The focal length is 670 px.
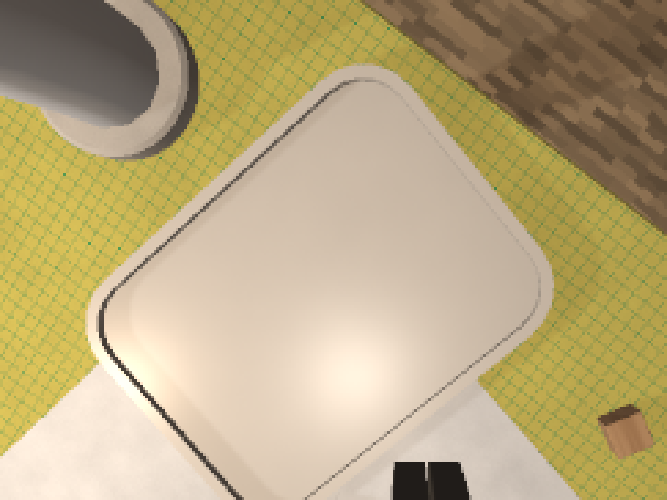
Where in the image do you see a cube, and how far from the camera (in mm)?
[624,429], 357 mm

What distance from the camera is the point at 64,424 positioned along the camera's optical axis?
16.72 inches

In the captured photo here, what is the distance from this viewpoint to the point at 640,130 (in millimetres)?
1114

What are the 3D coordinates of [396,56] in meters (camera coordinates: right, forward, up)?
(0.037, 0.397, 0.106)

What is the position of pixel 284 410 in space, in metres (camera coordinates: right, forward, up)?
(-0.030, 0.402, -0.098)

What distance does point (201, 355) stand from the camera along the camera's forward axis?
40.9cm

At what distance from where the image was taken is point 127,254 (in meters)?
0.42

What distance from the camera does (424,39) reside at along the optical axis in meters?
1.16

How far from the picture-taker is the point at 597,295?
380 mm

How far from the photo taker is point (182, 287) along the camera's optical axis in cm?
41.1

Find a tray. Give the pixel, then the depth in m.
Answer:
[319,298], 0.399 m

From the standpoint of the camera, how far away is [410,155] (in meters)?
0.39
